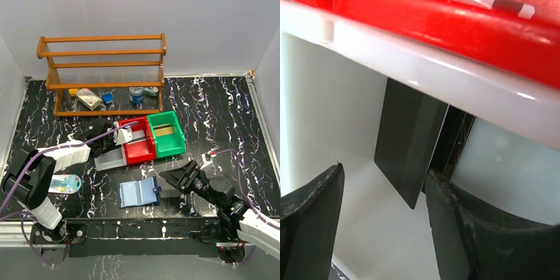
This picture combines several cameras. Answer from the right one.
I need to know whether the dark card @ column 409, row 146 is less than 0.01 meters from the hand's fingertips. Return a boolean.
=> false
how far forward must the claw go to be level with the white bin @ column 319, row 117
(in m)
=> 0.007 meters
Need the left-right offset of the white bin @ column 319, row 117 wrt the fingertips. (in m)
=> 0.031 meters to the left
